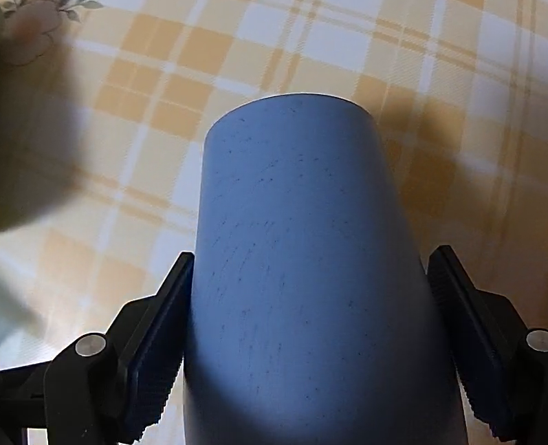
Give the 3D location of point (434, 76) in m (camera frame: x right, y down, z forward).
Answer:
(0.069, -0.061, 0.165)

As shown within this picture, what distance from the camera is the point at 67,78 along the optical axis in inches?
6.74

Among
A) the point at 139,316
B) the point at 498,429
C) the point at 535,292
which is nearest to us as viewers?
the point at 498,429

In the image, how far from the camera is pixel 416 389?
0.248 feet

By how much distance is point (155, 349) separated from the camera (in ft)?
0.28

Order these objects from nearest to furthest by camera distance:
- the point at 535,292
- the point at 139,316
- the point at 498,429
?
the point at 498,429 → the point at 139,316 → the point at 535,292

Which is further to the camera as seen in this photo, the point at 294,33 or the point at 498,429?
the point at 294,33

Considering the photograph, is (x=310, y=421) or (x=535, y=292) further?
(x=535, y=292)

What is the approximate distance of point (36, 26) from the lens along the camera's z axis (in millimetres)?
174

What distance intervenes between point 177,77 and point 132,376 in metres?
0.13

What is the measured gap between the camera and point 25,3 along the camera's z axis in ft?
0.58

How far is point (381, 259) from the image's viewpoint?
0.09 m

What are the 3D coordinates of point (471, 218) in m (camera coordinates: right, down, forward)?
(0.080, 0.000, 0.160)

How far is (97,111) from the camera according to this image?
0.17 meters

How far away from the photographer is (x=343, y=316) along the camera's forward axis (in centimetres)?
7.9

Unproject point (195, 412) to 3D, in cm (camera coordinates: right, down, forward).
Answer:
(-1.7, 4.2, 8.5)

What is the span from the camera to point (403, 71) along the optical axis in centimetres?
16.6

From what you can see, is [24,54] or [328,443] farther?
[24,54]

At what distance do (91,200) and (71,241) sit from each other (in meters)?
0.02

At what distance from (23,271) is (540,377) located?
0.618ft

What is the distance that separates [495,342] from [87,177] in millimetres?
159

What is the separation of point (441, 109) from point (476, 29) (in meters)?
0.05

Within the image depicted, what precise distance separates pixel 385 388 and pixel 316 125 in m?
0.06
